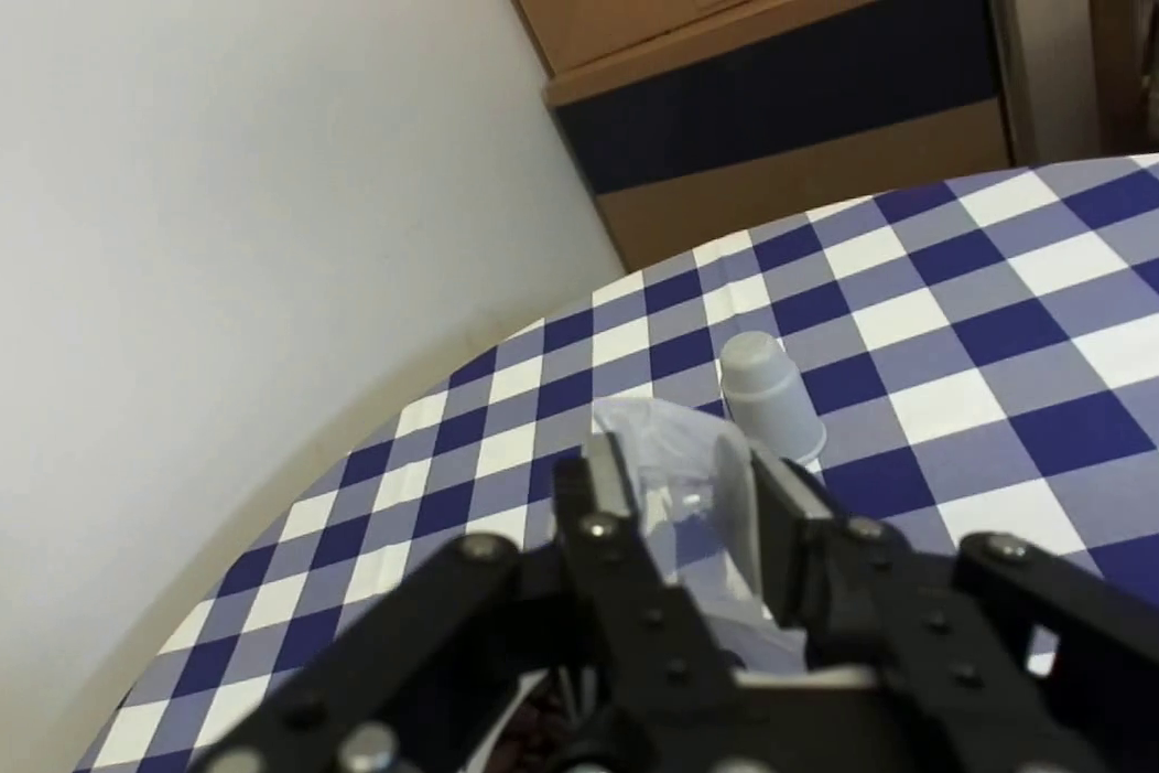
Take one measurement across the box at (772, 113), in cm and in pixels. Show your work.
Physical span: about 61.0 cm
Edge pixels: (579, 167), (996, 52)
Apparent span = sqrt((996 - 579)^2 + (167 - 52)^2) = 433 px
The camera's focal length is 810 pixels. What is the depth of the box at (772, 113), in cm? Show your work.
Distance = focal length * physical span / apparent span = 810 * 61.0 / 433 = 114.1 cm
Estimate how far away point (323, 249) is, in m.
0.812
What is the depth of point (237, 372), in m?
0.704
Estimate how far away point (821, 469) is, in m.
0.427
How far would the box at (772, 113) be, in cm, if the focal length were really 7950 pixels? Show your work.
Distance = focal length * physical span / apparent span = 7950 * 61.0 / 433 = 1120.0 cm
